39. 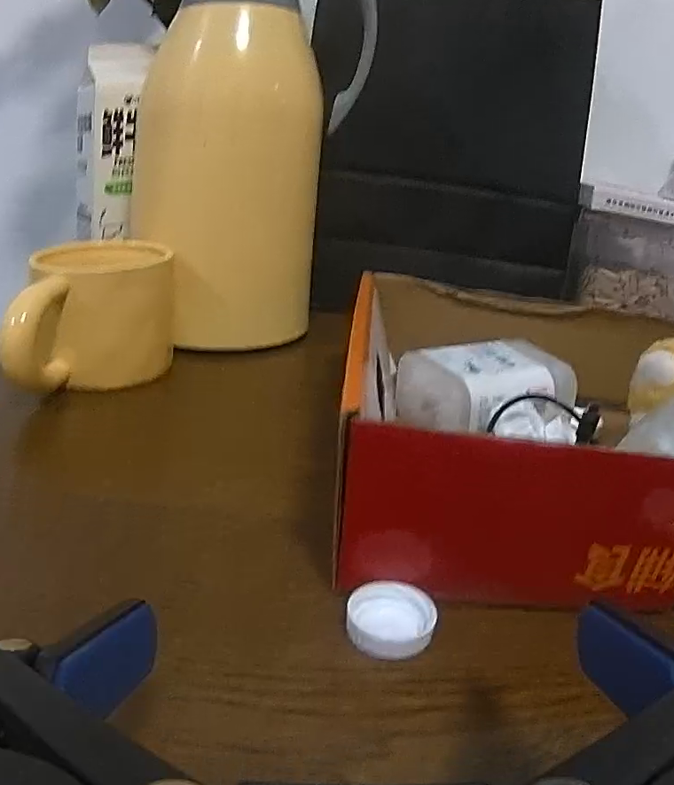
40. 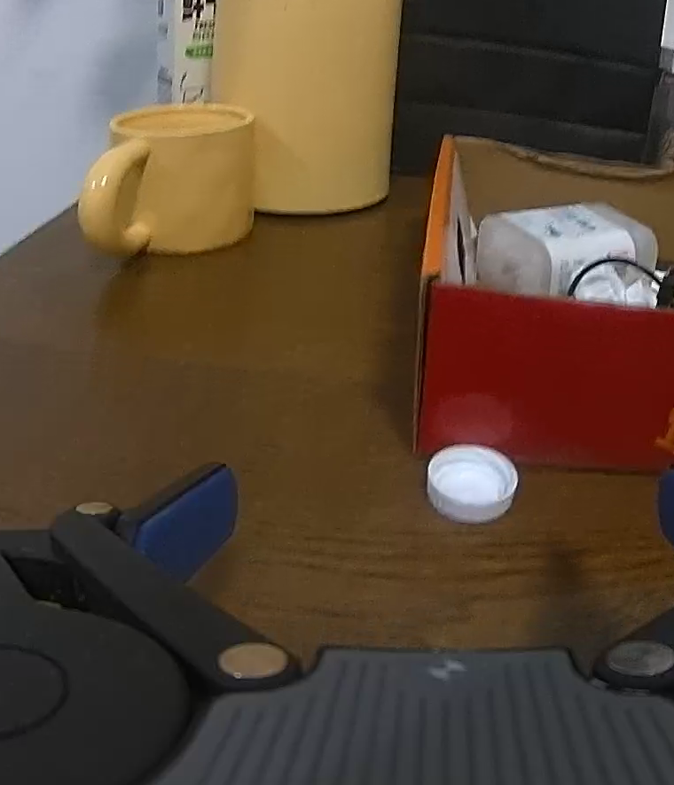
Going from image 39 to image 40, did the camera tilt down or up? down
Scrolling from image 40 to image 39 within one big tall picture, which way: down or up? up
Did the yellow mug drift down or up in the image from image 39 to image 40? up
